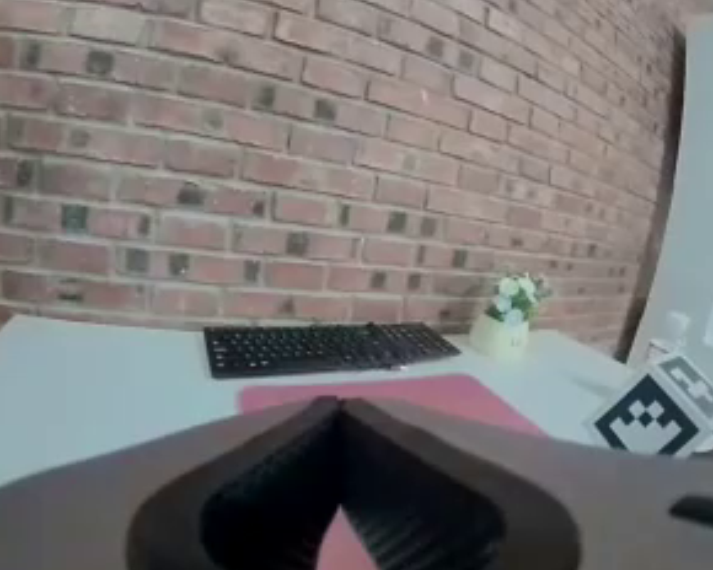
point (480, 30) distance from lens	25.4 inches
point (436, 62) observed depth	24.7 inches
range point (392, 237) to point (318, 45)	14.8 inches
nearest to cam (point (392, 237)|point (163, 291))	point (163, 291)
